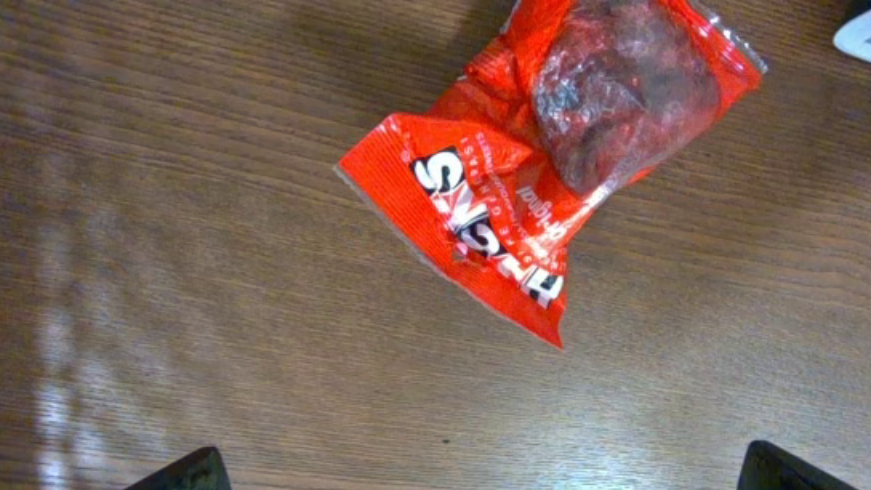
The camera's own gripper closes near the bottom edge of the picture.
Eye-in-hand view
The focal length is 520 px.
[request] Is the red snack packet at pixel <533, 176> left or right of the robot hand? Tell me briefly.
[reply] From what I can see, right.
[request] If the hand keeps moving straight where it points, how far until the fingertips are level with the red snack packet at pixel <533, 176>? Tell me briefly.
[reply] 13.3 cm.
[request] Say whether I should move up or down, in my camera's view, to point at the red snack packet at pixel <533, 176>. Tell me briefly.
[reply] In the picture, up.
